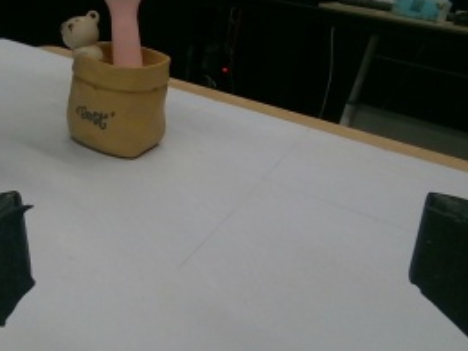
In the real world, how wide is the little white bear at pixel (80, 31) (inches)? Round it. It's about 1 in across.
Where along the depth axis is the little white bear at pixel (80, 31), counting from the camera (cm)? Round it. 29 cm from the camera.
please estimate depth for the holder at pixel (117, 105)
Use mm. The holder at pixel (117, 105) sits about 299 mm away.
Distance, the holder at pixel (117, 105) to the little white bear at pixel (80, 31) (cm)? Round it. Around 6 cm.
